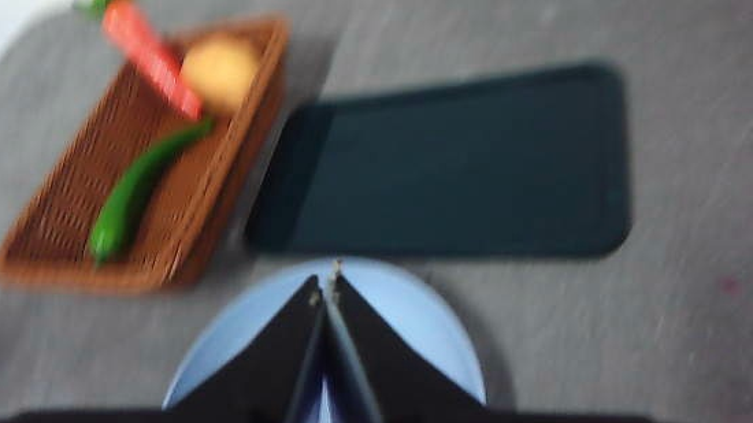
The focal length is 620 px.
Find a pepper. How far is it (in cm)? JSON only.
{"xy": [115, 227], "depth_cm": 49.2}
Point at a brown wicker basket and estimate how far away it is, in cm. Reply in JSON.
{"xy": [43, 252], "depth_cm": 51.8}
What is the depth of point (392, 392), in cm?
8.4
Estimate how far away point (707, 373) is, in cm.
29.6
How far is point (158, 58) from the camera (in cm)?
57.3
